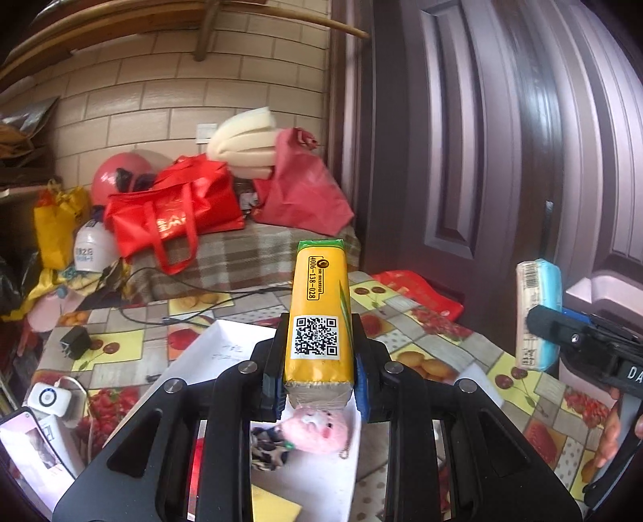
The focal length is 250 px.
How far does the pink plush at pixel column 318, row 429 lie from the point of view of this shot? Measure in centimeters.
I'd estimate 21.2 cm.
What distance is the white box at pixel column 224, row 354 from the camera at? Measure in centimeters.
Somewhere near 36.5 cm.
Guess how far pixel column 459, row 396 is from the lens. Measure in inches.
About 2.4 in from the camera.
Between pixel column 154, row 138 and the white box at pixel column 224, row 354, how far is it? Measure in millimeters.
About 854 mm.
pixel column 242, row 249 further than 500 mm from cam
yep
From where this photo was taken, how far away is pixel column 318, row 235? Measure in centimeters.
The camera is 74.4 cm from pixel column 318, row 235.
